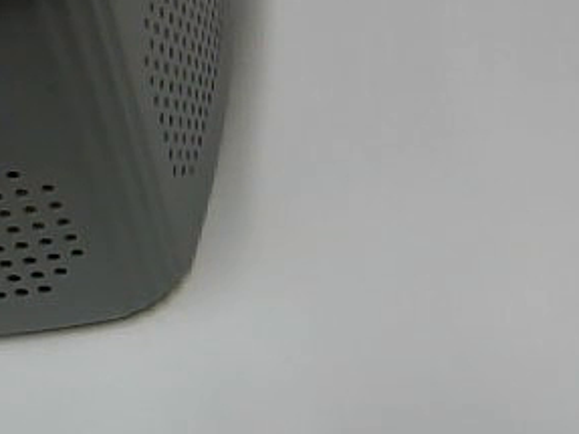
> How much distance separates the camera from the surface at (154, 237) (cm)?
43.1 centimeters
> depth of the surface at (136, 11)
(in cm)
37.9 centimeters
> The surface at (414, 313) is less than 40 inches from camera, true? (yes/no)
Yes
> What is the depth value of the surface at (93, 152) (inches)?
14.8 inches
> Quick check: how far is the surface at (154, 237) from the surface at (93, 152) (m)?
0.065 meters
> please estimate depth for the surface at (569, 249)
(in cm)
46.0 centimeters
